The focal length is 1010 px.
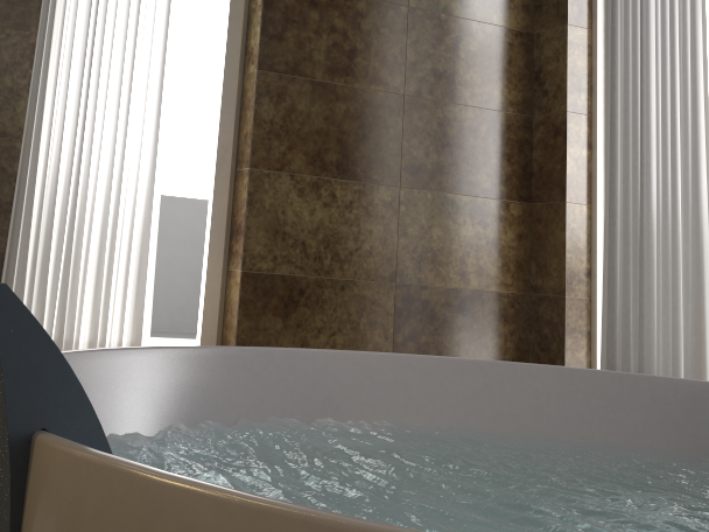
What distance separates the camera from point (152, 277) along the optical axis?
11.2ft

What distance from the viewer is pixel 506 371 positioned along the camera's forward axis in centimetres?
232

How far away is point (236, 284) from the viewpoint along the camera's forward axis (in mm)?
3605

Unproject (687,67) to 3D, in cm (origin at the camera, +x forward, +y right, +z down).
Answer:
(350, 114, -68)

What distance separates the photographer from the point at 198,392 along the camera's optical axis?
194 cm

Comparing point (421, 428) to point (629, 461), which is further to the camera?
point (421, 428)

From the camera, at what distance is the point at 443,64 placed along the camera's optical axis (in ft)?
13.1

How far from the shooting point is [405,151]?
392cm

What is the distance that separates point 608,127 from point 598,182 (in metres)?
0.35

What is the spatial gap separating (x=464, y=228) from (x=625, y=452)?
2.02 m

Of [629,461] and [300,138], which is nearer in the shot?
[629,461]

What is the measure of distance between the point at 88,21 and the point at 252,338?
1.23m

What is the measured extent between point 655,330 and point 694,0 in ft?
3.69

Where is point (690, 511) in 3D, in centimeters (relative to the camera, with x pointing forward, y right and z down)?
(156, 46, 32)

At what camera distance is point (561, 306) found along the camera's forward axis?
407 centimetres

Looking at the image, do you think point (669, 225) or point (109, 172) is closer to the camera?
point (109, 172)

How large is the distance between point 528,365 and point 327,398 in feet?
1.55

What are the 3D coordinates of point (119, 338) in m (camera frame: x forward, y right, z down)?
(3.31, -0.75, 0.23)

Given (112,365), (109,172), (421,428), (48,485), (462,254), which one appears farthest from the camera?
(462,254)

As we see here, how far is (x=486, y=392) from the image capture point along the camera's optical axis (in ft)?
7.50

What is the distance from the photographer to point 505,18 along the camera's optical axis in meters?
4.16

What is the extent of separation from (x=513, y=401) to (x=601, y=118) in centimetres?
213

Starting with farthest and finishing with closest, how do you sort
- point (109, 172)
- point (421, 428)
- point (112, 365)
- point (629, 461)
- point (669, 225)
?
1. point (669, 225)
2. point (109, 172)
3. point (421, 428)
4. point (629, 461)
5. point (112, 365)
